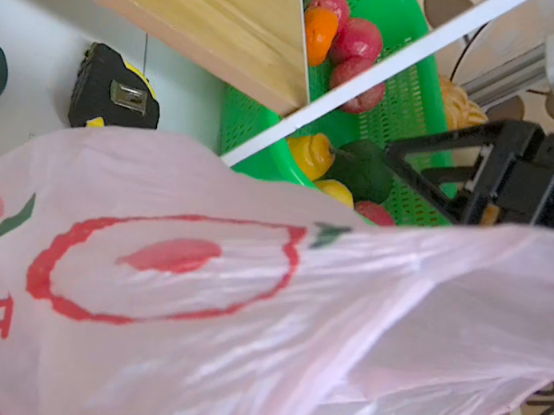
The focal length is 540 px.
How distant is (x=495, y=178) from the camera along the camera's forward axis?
34.9cm

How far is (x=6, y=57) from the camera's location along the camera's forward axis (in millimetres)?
337

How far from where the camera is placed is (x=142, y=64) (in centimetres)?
46.8

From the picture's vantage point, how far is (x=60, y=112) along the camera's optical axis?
382mm

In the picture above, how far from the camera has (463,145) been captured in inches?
14.59

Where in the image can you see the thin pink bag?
[190,388]

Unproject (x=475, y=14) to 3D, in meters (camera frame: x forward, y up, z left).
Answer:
(0.264, 0.078, -0.080)

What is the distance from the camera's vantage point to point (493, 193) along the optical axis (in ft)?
1.15

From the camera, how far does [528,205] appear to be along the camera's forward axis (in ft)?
1.12

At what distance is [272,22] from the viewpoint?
1.073 feet
